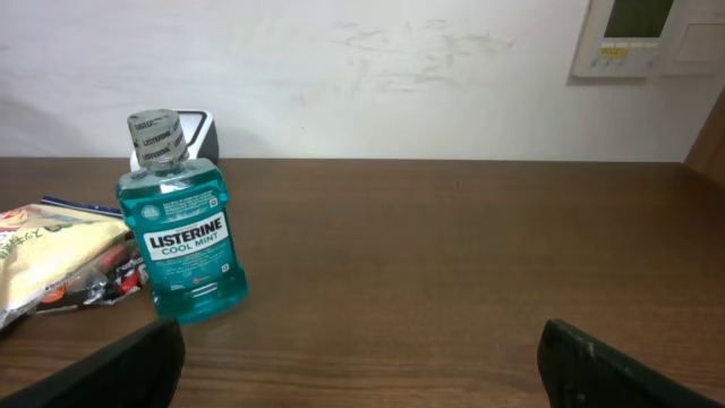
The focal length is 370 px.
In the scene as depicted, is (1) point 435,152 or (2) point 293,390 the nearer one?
(2) point 293,390

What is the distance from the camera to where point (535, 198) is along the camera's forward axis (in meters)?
0.52

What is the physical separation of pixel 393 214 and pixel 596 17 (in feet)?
1.40

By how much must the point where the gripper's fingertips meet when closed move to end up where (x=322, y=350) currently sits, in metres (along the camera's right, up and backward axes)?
(-0.029, -0.083, -0.196)

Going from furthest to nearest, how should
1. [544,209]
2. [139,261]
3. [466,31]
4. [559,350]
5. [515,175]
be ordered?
[515,175], [466,31], [544,209], [139,261], [559,350]

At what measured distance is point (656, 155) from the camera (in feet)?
2.14

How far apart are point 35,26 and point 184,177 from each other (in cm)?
50.7

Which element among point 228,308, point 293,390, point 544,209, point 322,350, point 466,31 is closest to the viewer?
point 293,390

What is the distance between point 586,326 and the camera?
1.033 feet

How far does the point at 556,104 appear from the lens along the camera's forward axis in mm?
604

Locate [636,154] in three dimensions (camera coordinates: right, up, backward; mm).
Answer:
(494, 85, -650)

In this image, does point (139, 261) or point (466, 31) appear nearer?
point (139, 261)

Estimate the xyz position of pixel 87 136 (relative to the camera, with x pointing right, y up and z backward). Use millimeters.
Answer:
(-462, 112, -619)

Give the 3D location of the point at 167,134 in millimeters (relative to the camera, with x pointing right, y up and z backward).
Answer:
(-129, 46, -245)

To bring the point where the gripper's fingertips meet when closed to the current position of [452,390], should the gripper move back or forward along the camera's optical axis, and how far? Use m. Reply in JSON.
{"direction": "forward", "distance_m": 0.167}

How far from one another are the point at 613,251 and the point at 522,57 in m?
0.32

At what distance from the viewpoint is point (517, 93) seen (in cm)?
59.3

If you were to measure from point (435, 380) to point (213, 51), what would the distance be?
0.54 meters

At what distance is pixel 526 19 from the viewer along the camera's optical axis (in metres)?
0.54

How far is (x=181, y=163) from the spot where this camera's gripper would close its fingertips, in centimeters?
22.0

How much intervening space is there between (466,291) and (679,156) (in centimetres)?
58.3

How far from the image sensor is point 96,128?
61.3 centimetres

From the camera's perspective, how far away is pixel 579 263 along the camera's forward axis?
0.39 metres

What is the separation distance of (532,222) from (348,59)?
355 mm

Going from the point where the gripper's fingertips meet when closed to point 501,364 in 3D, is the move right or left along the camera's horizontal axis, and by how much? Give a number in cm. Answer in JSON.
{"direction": "right", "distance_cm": 11.0}

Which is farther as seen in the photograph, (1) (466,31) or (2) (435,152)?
(2) (435,152)

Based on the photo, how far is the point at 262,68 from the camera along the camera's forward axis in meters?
0.57
